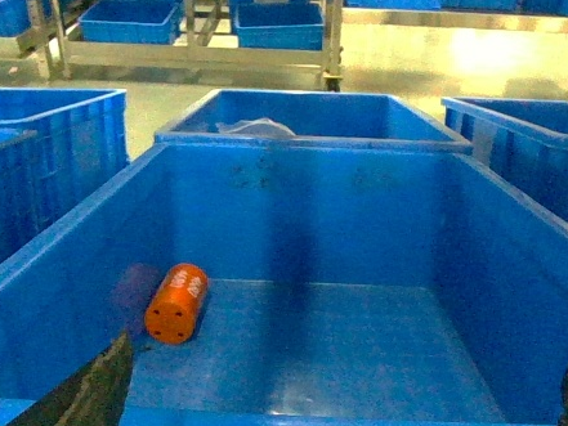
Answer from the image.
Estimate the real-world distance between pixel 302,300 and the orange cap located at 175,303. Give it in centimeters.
14.9 cm
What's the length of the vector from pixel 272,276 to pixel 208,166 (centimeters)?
14.1 cm
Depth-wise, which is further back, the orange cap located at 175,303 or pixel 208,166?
pixel 208,166
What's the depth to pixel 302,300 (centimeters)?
54.5 cm
